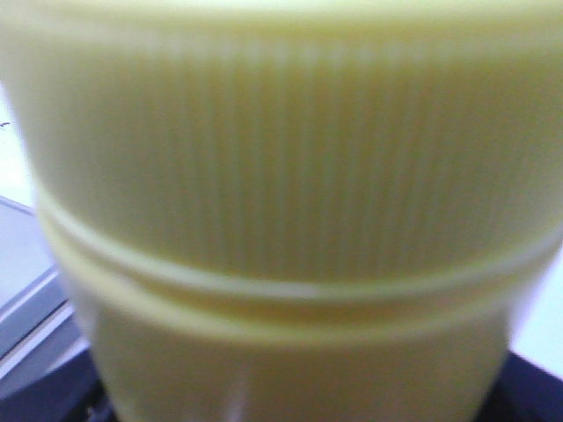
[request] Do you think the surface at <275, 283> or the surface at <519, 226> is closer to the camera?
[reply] the surface at <275, 283>
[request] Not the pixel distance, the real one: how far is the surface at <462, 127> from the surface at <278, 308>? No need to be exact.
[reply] ~9 cm
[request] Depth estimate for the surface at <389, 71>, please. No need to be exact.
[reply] About 14 cm from the camera.
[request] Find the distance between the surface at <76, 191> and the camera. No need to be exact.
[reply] It's about 17 cm away.
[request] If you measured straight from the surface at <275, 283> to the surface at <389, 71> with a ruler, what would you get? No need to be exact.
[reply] Roughly 8 cm.
